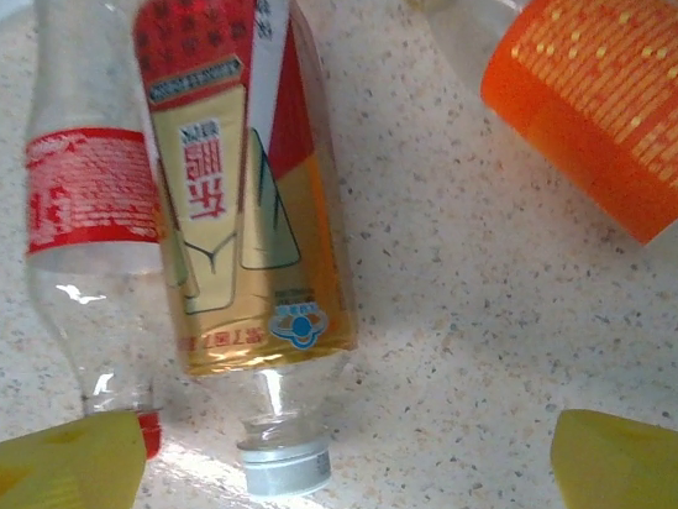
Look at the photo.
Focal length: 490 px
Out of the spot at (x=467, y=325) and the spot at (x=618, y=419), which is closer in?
From the camera's viewpoint, the closer of the spot at (x=467, y=325) and the spot at (x=618, y=419) is the spot at (x=618, y=419).
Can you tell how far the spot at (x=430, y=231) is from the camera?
The distance from the camera to the spot at (x=430, y=231) is 20.0 cm.
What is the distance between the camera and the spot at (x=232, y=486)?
The distance between the lens and the spot at (x=232, y=486) is 20.4 cm.
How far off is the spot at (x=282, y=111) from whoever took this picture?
Looking through the camera, the spot at (x=282, y=111) is about 16.1 cm away.
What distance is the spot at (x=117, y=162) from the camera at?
From the viewpoint of this photo, the spot at (x=117, y=162) is 18.1 cm away.
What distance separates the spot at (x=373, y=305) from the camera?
From where the picture was taken, the spot at (x=373, y=305) is about 20.1 cm away.
